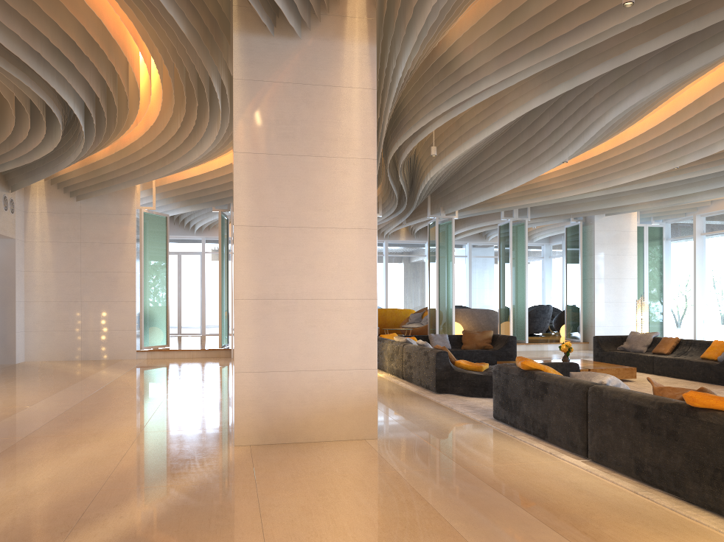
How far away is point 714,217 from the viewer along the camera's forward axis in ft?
53.4

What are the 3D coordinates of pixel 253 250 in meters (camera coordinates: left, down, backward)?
(0.92, -0.18, -5.64)

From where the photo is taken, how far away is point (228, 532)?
11.1ft

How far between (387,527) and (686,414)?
6.19ft

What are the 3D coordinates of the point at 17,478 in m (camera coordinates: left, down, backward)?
(2.39, 1.44, -4.55)

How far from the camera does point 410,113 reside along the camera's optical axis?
8780 mm

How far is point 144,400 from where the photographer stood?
8243 millimetres

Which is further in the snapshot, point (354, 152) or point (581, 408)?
point (354, 152)

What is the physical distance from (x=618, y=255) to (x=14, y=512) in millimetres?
15947

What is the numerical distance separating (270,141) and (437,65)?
106 inches

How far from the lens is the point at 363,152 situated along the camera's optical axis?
5.88 m

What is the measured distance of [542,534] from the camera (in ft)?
10.8

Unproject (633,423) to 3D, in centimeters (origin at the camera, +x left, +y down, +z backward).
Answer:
(-181, 101, -425)

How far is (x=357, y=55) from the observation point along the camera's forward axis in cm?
591

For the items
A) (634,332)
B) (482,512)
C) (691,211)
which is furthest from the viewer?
(691,211)

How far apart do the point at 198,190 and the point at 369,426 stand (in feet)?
34.6

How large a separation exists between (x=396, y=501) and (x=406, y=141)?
272 inches

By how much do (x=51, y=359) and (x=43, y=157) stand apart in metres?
5.03

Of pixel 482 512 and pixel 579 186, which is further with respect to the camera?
pixel 579 186

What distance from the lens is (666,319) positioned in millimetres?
17873

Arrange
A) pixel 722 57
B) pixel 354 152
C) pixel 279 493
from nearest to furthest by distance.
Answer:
pixel 279 493 < pixel 354 152 < pixel 722 57

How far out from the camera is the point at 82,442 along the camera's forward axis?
226 inches
